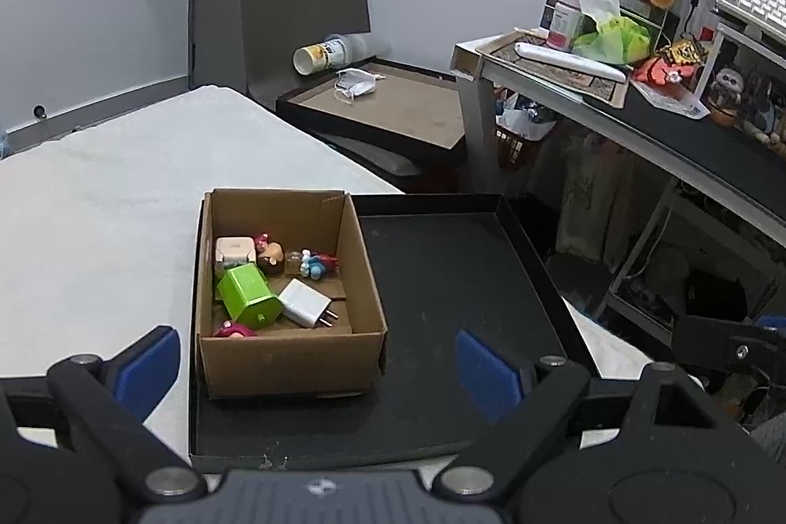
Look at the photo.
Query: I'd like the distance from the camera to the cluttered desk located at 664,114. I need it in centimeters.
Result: Its depth is about 56.3 cm.
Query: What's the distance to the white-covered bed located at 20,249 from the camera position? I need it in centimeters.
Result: 56.9 cm, roughly.
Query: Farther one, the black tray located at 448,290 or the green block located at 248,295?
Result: The black tray, I'd say.
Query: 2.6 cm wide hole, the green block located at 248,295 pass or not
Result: nope
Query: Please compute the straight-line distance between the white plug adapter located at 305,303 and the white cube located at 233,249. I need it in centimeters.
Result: That's roughly 9.6 cm.
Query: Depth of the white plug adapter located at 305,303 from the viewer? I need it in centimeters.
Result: The camera is 51.3 cm from the white plug adapter located at 305,303.
